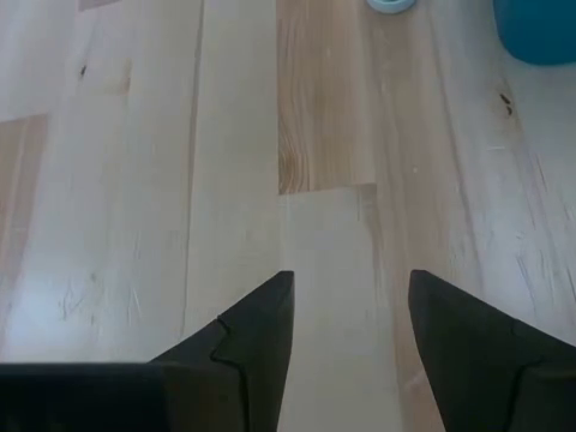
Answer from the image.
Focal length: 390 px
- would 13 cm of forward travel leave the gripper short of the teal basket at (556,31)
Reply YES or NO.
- NO
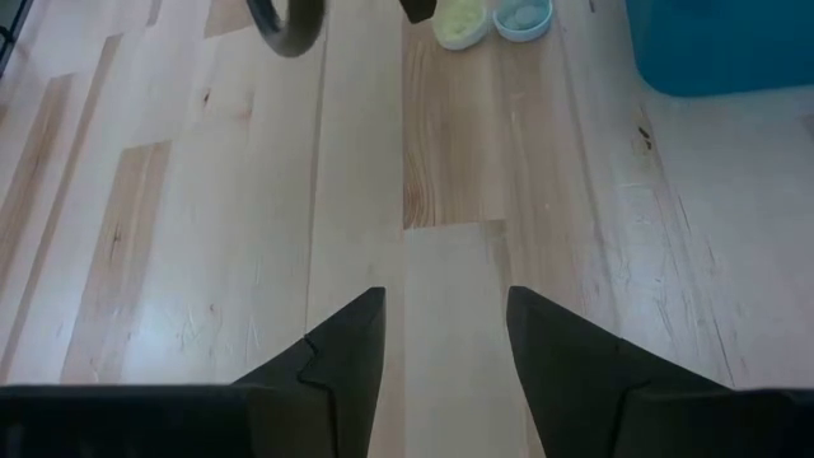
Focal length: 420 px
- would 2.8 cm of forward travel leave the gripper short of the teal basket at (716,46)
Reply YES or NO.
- YES
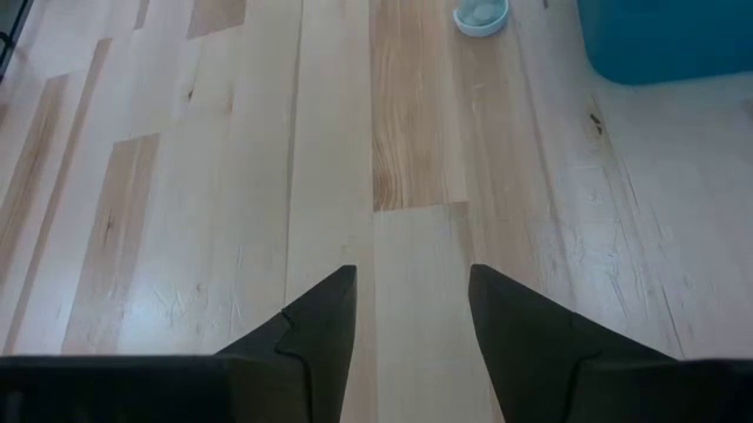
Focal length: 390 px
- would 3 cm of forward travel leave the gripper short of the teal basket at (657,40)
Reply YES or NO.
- YES
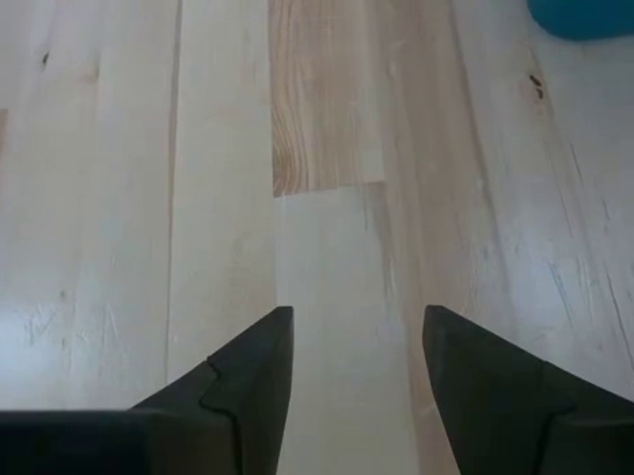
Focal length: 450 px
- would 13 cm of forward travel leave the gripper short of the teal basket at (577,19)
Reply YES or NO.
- NO
